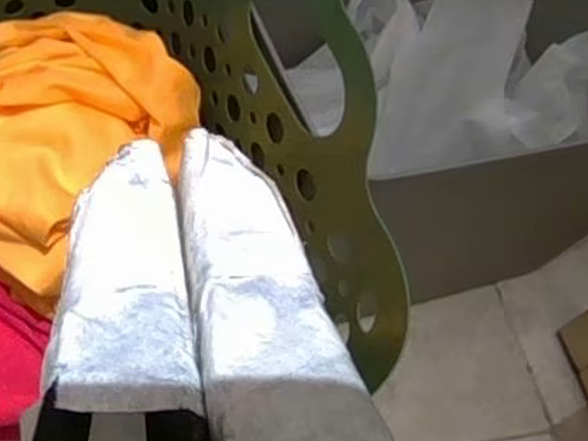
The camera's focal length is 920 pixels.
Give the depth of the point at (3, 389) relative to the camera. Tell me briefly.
The camera depth at the point at (3, 389) is 0.585m.

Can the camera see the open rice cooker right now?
No.

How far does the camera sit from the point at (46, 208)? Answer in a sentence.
The estimated depth of the point at (46, 208) from the camera is 0.526m.

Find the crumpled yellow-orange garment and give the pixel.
(37, 115)

